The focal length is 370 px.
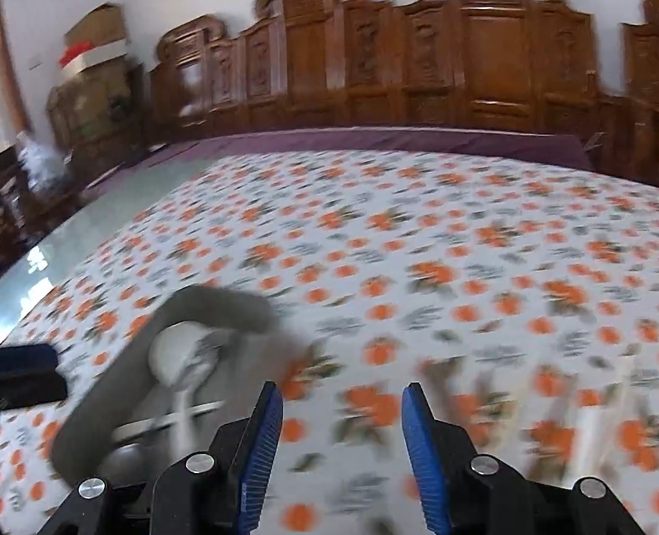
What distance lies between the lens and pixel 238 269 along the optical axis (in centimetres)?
43.4

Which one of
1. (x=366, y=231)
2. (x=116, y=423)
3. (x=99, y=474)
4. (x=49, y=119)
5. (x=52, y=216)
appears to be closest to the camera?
(x=99, y=474)

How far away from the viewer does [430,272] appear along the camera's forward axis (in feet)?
1.203

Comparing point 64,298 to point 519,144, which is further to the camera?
point 519,144

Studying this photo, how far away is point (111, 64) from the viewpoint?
1595 mm

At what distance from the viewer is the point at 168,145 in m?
1.793

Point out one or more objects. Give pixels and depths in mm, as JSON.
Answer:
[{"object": "glassy tabletop", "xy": [104, 234], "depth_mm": 642}]

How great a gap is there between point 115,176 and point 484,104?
61.42 inches

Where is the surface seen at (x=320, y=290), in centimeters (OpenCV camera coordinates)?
(-0.9, 2.3, 37.3)

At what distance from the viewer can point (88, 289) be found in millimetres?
477

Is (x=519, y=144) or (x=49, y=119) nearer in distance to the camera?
(x=519, y=144)

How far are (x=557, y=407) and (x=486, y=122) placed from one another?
112.6 cm

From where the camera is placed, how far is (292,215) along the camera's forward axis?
0.521 metres

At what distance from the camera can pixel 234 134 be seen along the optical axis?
5.290 ft

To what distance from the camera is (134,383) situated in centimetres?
27.6

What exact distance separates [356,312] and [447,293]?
0.286ft

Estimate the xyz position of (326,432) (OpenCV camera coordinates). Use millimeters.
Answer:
(-3, 115, 241)

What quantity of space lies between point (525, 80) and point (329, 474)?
125.7 cm
